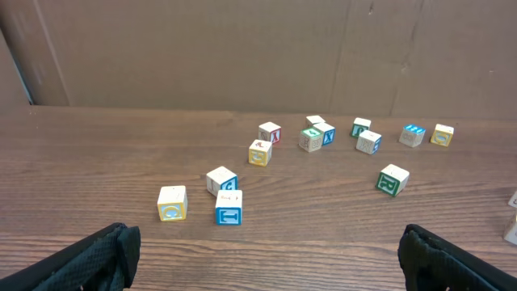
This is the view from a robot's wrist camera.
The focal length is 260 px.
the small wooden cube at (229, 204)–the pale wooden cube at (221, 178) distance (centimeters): 5
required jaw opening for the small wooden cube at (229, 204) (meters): 0.03
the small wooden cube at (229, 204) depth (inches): 12
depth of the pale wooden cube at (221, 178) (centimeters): 35
